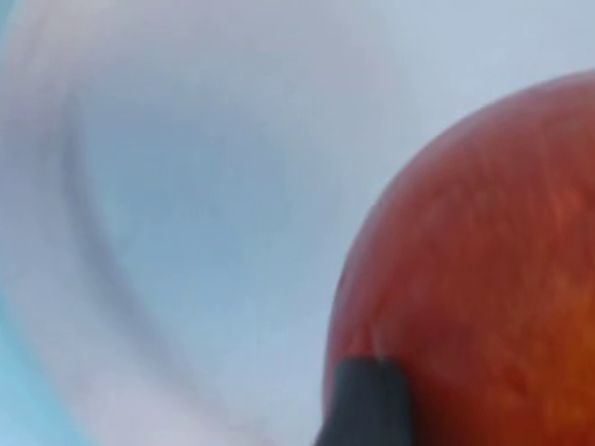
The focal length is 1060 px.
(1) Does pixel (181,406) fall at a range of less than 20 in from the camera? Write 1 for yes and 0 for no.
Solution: 1
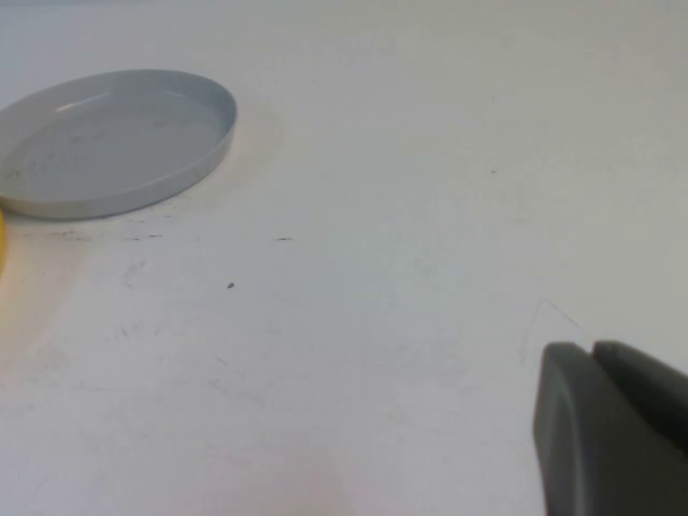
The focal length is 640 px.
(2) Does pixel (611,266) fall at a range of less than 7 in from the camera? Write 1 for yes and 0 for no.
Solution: 0
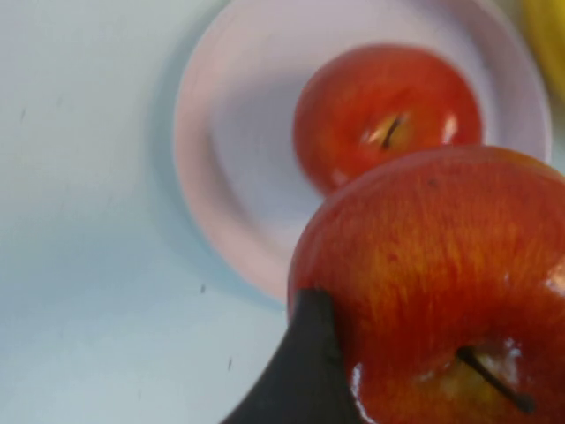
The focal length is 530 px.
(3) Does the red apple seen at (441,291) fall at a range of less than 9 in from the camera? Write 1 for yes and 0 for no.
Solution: 1
